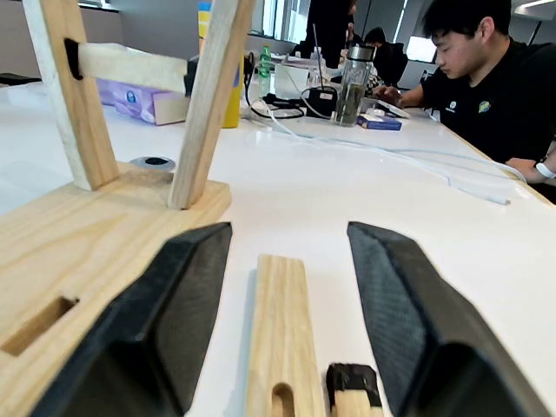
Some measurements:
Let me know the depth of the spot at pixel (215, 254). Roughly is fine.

9cm

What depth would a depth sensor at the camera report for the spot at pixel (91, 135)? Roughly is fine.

23cm

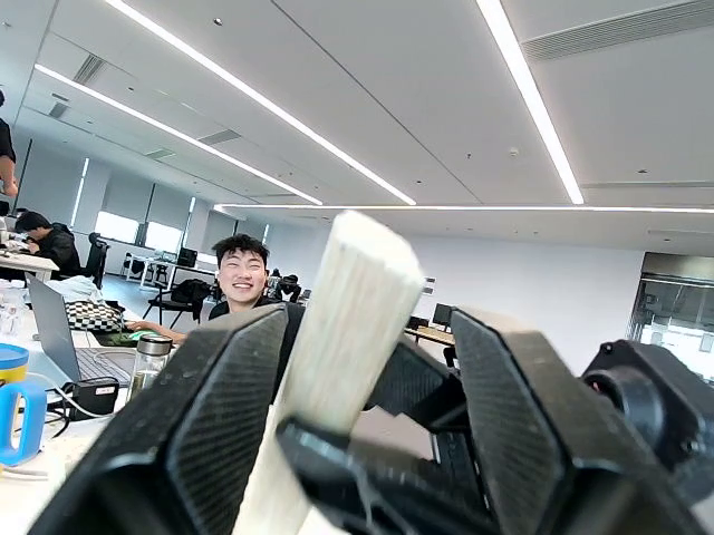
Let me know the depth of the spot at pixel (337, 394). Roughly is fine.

9cm

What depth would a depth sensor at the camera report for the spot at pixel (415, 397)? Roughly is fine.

13cm

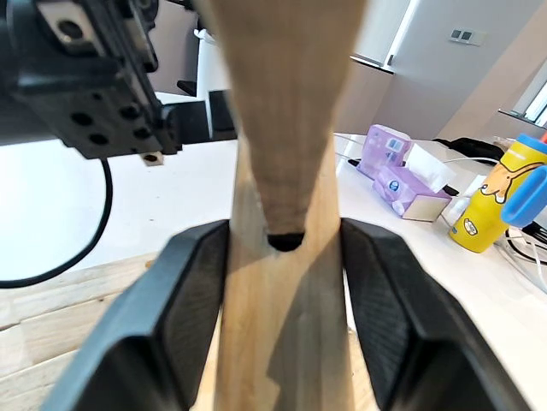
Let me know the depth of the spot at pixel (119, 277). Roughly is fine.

22cm

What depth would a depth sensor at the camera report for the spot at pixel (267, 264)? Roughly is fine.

9cm

